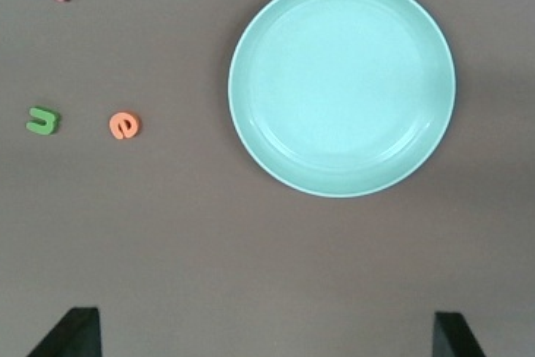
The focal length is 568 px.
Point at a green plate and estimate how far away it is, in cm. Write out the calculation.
Pixel: (342, 88)
Opposite edges: (233, 119), (450, 54)
Apparent size = √((450 - 233)² + (119 - 54)²) = 227 px
True size ≈ 19.8 cm
Distance from the camera = focal length × true size / apparent size = 568 × 19.8 / 227 = 49.5 cm
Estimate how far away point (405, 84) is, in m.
0.514
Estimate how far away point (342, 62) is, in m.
0.509
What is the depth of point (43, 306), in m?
0.588
